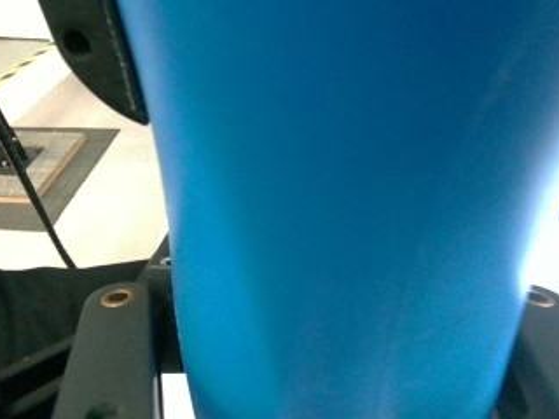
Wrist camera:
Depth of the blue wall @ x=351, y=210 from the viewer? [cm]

Maybe 4.7 centimetres.

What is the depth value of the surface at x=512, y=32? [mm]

Somewhere near 38 millimetres.

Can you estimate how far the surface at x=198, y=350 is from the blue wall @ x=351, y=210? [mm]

Straight line: 40 millimetres.

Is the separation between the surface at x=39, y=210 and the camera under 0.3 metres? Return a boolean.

False

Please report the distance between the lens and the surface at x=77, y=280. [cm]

That's 34.8 centimetres.

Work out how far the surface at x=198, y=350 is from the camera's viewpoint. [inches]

About 2.6 inches.

